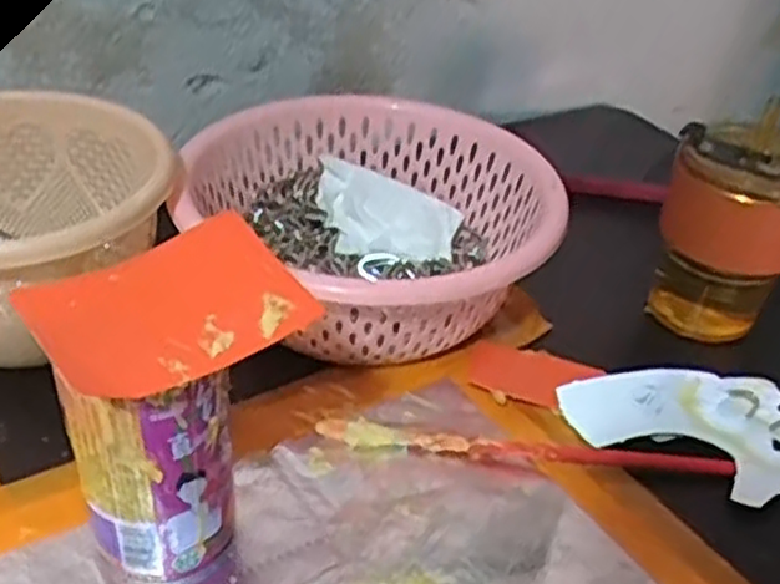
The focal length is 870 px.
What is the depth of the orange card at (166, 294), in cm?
33.4
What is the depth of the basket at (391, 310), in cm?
54.0
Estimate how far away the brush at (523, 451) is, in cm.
45.7
